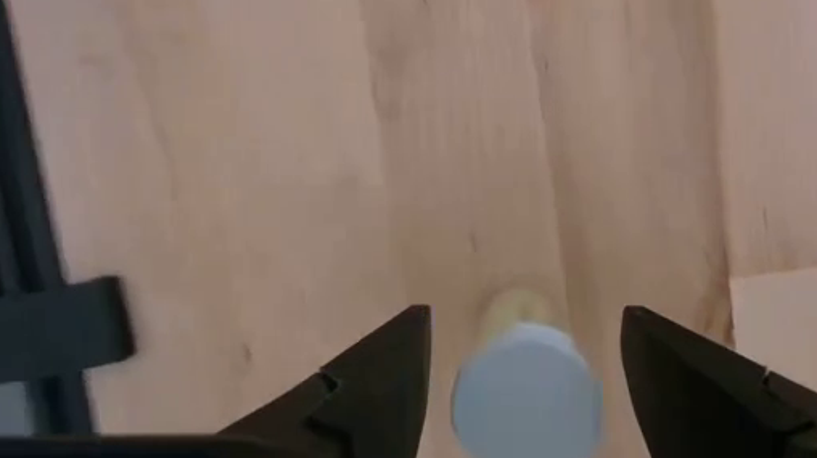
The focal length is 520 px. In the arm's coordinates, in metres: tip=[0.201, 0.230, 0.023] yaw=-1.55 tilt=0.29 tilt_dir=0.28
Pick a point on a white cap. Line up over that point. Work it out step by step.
White cap: pixel (525, 399)
Where the gripper would land: (535, 325)
Offset right in the image ~ -0.002 m
Offset up in the image ~ -0.009 m
Image right, in the arm's axes = (cos(yaw), sin(yaw)) = (cos(-1.55), sin(-1.55)) = (0.021, -1.000)
Image up, in the arm's axes = (-sin(yaw), cos(yaw)) = (1.000, 0.021)
Move = offset right * image right + offset up * image up = -0.002 * (0.021, -1.000) + (-0.009) * (1.000, 0.021) = (-0.009, 0.002) m
Goal = tip + move = (0.201, 0.230) + (-0.009, 0.002) = (0.192, 0.232) m
Length of the move = sqrt((-0.009)**2 + 0.002**2) = 0.009 m
Lined up to begin with (within 0.02 m)? 0.009 < 0.02, so yes
